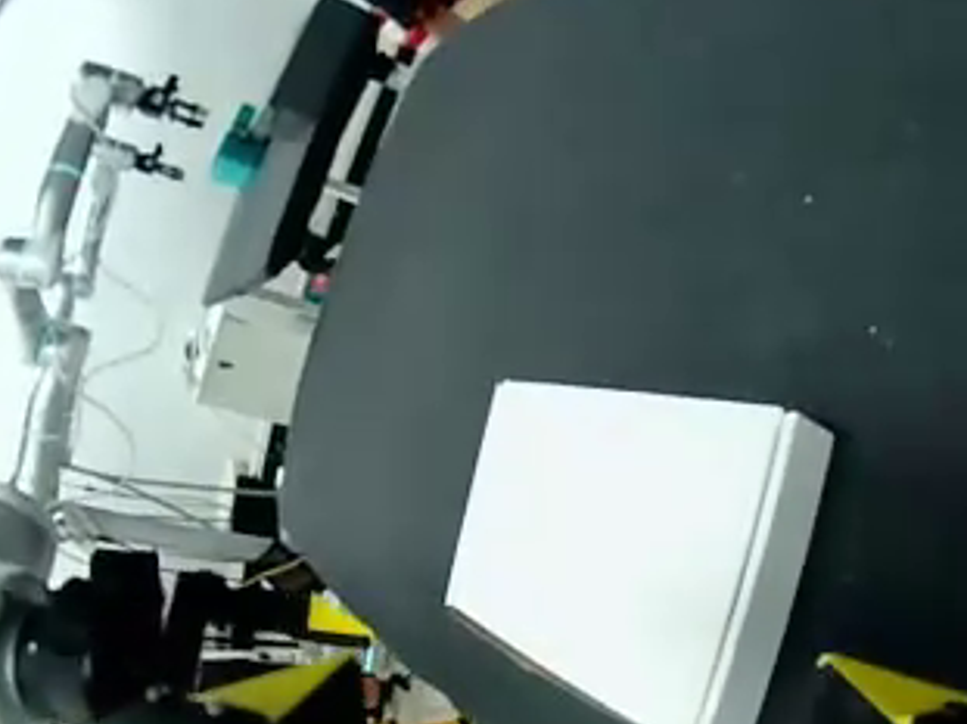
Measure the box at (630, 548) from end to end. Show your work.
Actual size ≈ 14.8 cm
Endpoints: (591, 699), (670, 395)
Apparent size = √((670 − 591)² + (699 − 395)²) = 314 px
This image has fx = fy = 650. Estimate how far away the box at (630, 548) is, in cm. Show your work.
Depth = focal length × actual size / apparent size = 650 × 14.8 / 314 = 30.6 cm
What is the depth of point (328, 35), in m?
1.25
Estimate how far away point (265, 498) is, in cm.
205.2
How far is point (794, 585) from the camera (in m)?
0.26
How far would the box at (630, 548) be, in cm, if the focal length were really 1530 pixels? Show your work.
Depth = focal length × actual size / apparent size = 1530 × 14.8 / 314 = 72.1 cm
